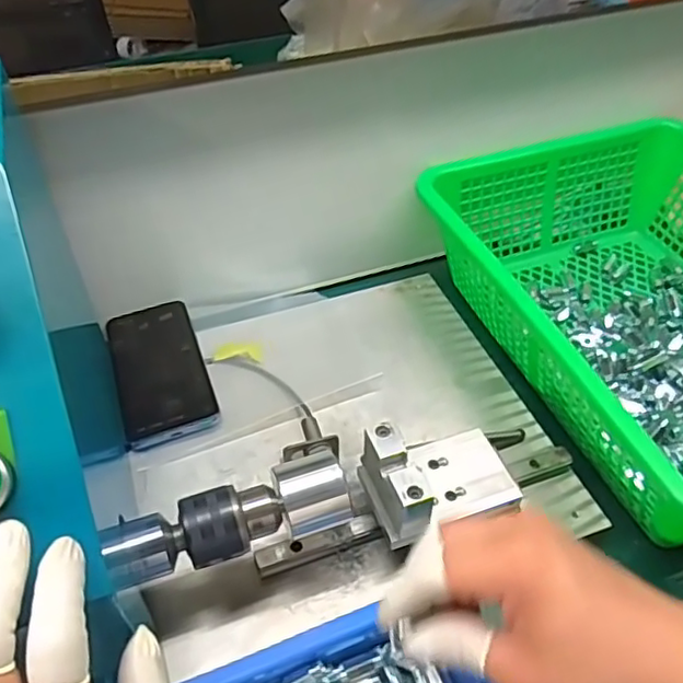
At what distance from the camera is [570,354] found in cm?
45.5

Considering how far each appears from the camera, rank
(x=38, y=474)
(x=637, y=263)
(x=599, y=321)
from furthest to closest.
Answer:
(x=637, y=263)
(x=599, y=321)
(x=38, y=474)

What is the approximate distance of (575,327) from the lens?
0.624m

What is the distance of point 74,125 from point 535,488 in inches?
20.60

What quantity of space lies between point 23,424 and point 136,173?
439 millimetres

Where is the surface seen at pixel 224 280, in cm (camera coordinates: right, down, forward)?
(-11.6, -6.1, 67.0)

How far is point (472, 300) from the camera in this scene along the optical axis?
2.135ft

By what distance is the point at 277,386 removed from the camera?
21.60 inches

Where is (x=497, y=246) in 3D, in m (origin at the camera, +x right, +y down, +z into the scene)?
(0.162, -0.098, 0.695)

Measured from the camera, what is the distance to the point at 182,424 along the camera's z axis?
508 mm

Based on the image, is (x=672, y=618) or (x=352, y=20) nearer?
(x=672, y=618)

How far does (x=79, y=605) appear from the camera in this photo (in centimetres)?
26.7

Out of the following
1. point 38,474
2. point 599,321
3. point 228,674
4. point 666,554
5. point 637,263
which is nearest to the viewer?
point 38,474

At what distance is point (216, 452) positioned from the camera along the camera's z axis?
51.0cm

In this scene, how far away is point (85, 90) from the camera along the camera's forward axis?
716mm

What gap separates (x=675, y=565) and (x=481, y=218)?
354mm

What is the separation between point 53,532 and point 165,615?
168 millimetres

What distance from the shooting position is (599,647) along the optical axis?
0.293 m

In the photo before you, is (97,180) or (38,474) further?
(97,180)

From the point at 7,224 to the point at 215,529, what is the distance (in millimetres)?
188

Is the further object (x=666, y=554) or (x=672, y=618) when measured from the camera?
(x=666, y=554)

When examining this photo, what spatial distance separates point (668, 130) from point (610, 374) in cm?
29.5

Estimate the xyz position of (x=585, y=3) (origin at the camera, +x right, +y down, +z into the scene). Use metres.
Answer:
(0.386, -0.535, 1.063)
